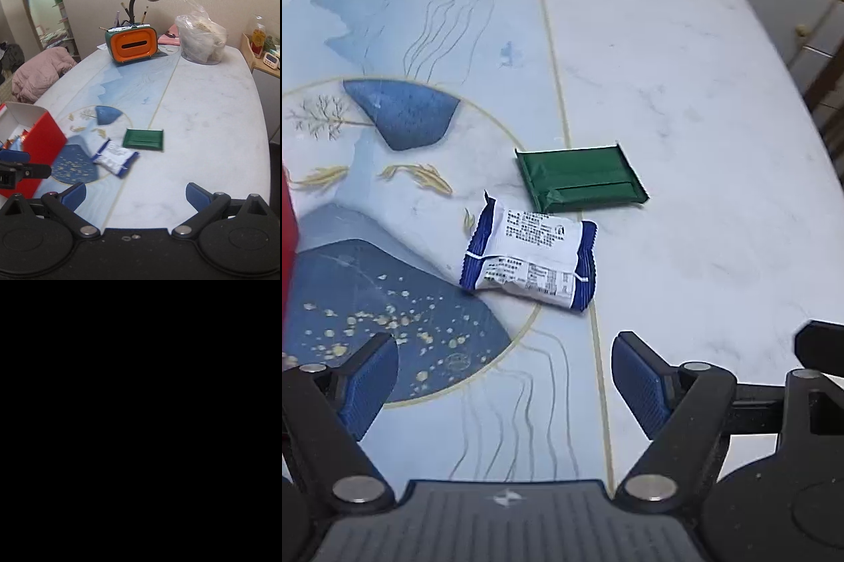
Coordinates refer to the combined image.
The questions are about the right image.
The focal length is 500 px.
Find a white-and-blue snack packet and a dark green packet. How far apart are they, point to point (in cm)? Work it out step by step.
White-and-blue snack packet: at (529, 260), depth ≈ 29.8 cm
Dark green packet: at (581, 177), depth ≈ 34.9 cm
Gap in the image plane ≈ 6.7 cm
Depth gap = 34.9 − 29.8 = 5.1 cm
Total distance = √(gap in the image plane² + depth gap²) = √(6.7² + 5.1²) = 8.4 cm
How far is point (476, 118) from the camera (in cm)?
37.2
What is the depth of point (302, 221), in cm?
29.8
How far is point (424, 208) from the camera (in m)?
0.323
